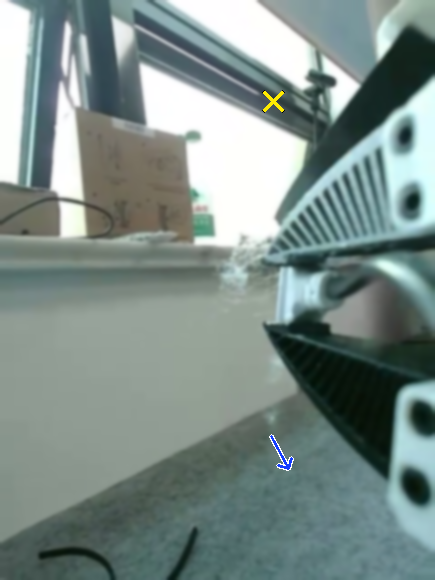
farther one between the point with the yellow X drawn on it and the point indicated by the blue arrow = point with the yellow X drawn on it
